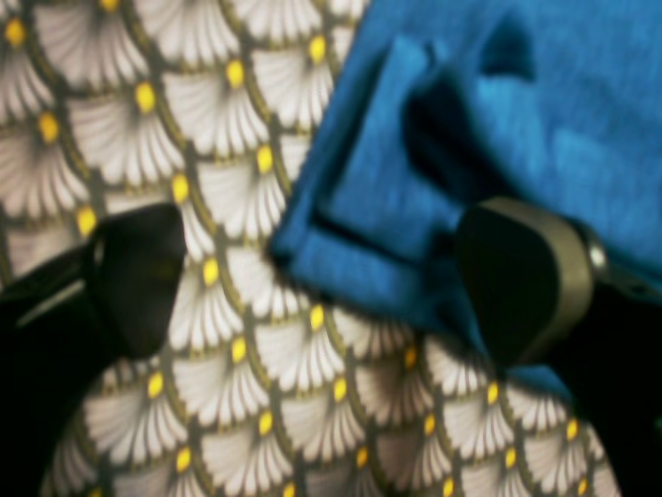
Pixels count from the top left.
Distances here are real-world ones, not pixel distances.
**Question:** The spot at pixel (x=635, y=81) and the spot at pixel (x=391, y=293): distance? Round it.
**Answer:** roughly 13 centimetres

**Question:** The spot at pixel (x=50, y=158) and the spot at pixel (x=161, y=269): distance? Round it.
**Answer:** roughly 6 centimetres

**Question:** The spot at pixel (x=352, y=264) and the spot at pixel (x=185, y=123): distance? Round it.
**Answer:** roughly 7 centimetres

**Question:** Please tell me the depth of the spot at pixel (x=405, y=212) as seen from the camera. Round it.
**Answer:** roughly 12 centimetres

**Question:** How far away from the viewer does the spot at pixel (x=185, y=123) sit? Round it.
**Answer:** roughly 12 centimetres

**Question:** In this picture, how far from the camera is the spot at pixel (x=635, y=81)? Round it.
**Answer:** roughly 14 centimetres

